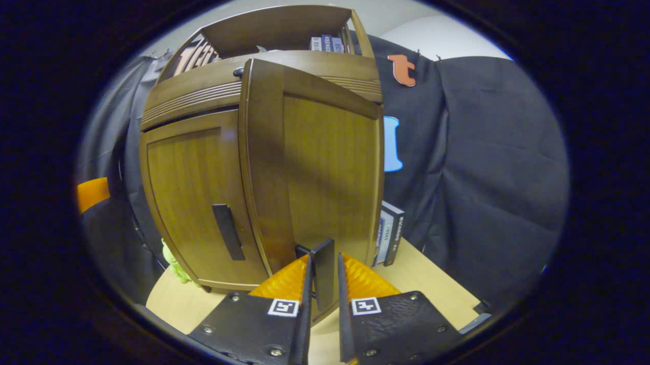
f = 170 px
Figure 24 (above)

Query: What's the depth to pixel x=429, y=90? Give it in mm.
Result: 616
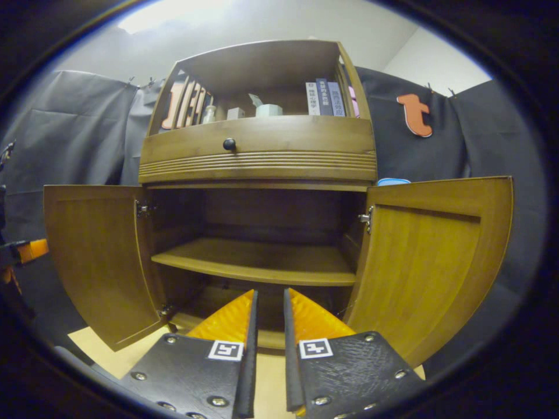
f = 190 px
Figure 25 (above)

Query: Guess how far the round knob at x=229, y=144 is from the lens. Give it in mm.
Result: 308
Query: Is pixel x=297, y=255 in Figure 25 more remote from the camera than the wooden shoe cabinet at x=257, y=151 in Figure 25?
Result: Yep.
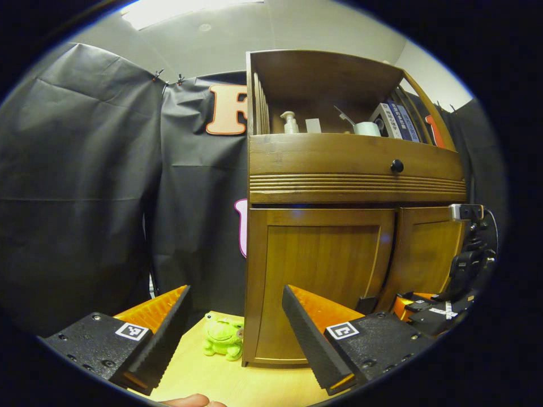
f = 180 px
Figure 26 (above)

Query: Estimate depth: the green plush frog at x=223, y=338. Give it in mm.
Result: 362
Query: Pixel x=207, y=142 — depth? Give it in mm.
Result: 641
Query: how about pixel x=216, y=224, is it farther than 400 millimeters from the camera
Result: Yep.
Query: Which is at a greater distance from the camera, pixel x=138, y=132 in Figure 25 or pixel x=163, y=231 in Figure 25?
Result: pixel x=138, y=132 in Figure 25
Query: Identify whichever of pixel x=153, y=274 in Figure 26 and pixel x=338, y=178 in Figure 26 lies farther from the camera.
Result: pixel x=153, y=274 in Figure 26
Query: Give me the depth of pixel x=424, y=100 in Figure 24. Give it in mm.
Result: 636
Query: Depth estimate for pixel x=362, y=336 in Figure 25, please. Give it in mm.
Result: 64
